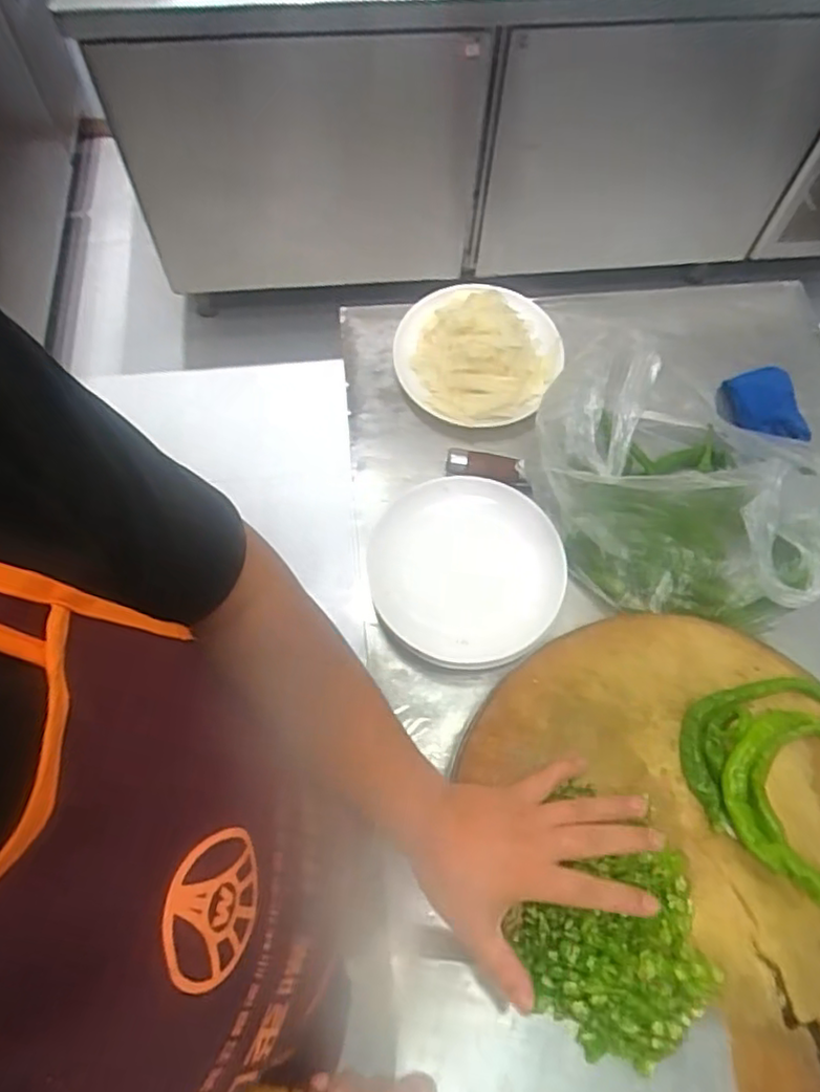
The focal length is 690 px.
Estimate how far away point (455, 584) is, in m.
0.670
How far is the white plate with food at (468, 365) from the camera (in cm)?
78.2
